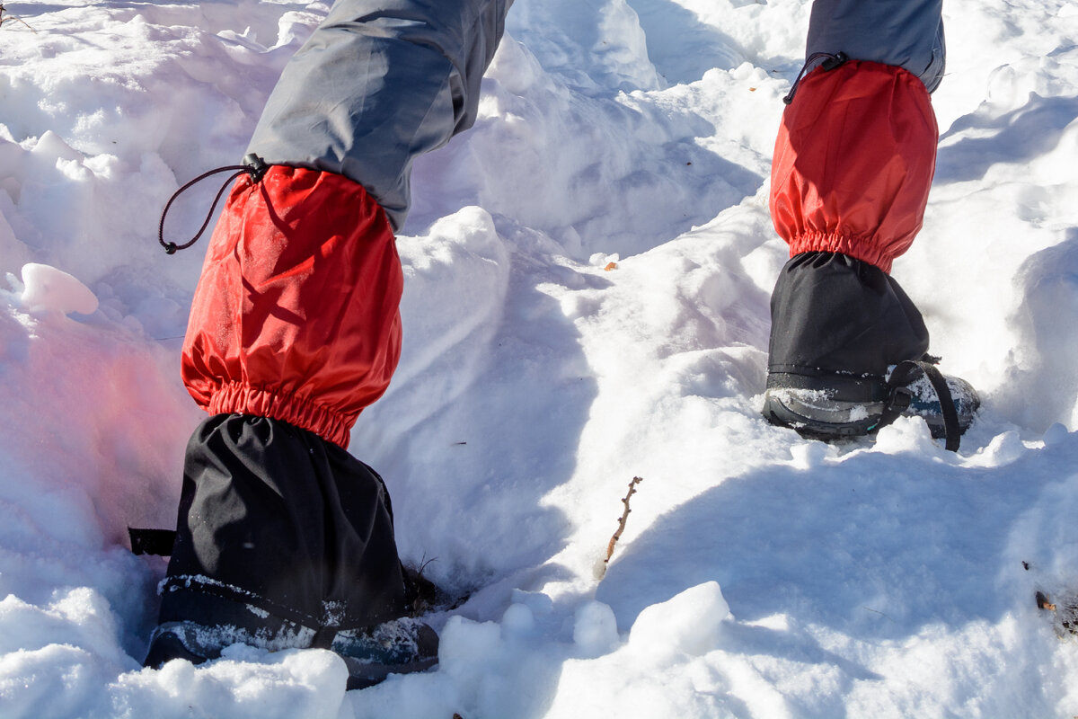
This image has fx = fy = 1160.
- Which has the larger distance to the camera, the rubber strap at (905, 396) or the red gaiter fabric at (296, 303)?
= rubber strap
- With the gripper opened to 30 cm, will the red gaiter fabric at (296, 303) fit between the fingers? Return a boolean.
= true
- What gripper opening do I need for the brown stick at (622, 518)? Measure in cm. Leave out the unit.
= 0.7
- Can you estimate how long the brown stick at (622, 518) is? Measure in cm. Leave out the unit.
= 8.8
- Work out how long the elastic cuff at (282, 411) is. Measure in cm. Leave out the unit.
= 13.2
